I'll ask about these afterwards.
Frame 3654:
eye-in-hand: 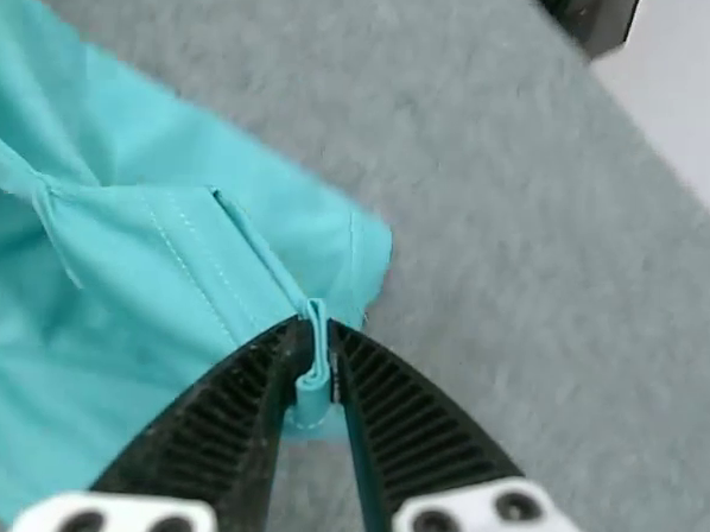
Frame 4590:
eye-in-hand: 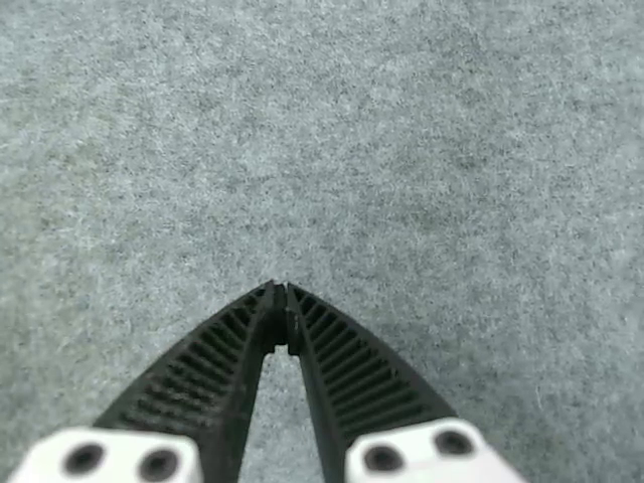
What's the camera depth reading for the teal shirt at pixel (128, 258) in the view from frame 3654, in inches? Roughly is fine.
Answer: approx. 6 inches
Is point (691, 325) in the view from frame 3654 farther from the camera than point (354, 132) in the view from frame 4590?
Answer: yes
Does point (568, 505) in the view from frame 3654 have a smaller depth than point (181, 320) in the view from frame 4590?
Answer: no
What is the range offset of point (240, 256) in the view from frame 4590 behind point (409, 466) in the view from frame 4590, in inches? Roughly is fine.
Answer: approx. 4 inches
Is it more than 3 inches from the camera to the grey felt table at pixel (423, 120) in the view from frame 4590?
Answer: yes
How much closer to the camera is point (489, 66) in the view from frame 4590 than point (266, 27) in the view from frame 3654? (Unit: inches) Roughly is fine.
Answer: 4 inches
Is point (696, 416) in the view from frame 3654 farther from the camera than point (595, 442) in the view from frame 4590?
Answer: yes
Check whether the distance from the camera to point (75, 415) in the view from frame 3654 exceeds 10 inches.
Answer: no
